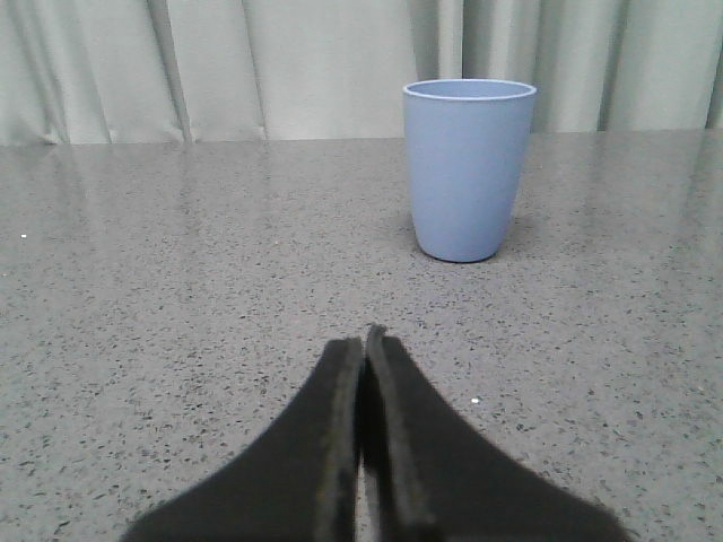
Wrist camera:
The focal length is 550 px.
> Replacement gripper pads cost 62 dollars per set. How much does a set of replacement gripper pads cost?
A set of replacement gripper pads costs 62 dollars.
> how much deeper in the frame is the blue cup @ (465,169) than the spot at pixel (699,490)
0.129 m
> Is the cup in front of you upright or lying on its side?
Upright
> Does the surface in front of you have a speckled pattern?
Yes, it is speckled.
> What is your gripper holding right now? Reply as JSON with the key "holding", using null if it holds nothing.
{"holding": null}
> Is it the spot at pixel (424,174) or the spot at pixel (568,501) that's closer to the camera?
the spot at pixel (568,501)
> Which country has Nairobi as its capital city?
Nairobi is the capital city of Kenya.
